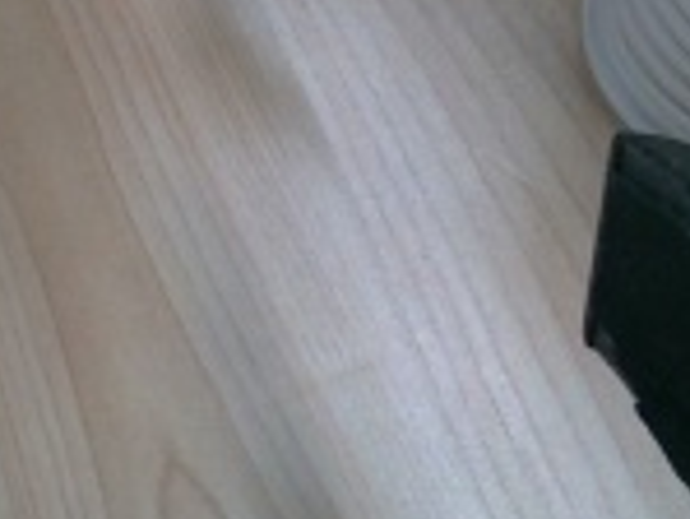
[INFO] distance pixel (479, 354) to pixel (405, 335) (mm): 13
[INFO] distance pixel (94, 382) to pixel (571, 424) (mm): 81
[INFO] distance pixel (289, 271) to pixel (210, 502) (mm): 43
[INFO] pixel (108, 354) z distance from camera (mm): 176
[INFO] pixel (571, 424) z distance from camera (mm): 183
